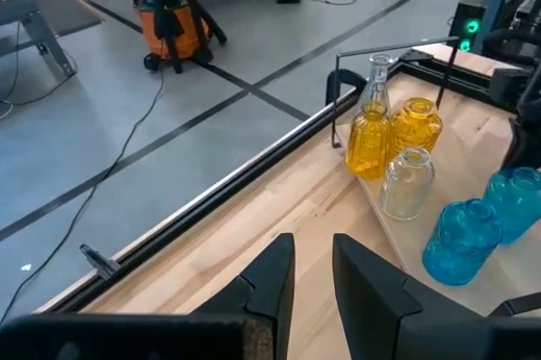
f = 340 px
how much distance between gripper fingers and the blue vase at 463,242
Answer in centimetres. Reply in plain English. roughly 29.1 cm
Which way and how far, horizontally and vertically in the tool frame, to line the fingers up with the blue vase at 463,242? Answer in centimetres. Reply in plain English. It's 17.0 cm to the right and 11.2 cm down.
